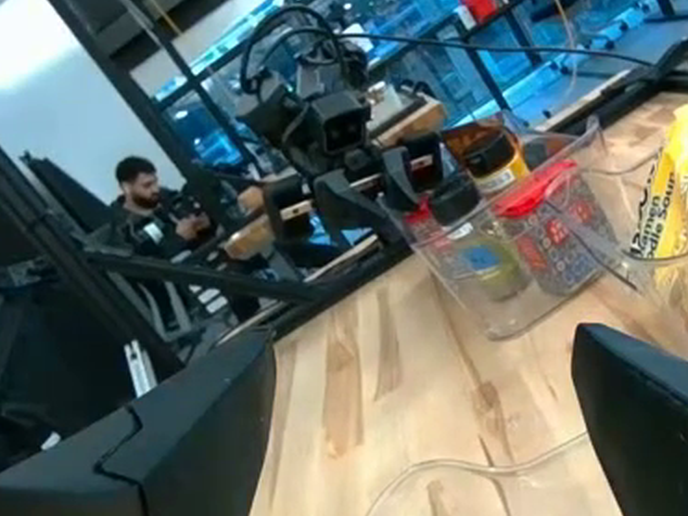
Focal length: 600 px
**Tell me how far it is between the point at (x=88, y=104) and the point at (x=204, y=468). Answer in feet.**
14.1

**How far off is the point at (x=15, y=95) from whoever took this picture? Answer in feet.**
13.0

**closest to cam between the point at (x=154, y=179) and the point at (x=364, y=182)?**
point at (x=364, y=182)

